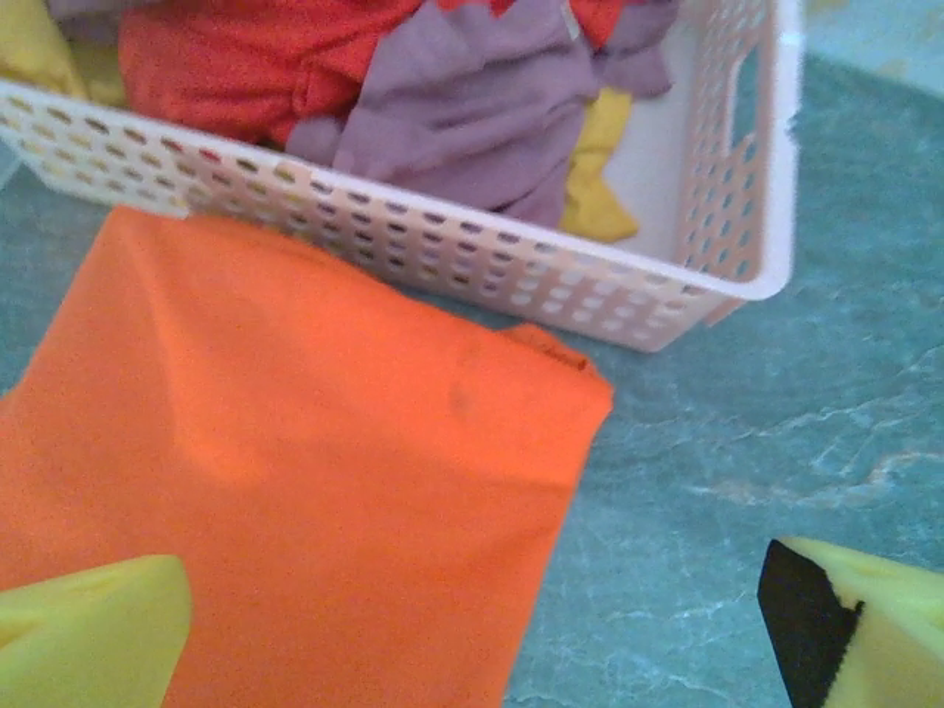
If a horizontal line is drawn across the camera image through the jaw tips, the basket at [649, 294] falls above it.
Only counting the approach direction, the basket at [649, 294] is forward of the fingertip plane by 5.9 inches.
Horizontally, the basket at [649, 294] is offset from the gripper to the right.
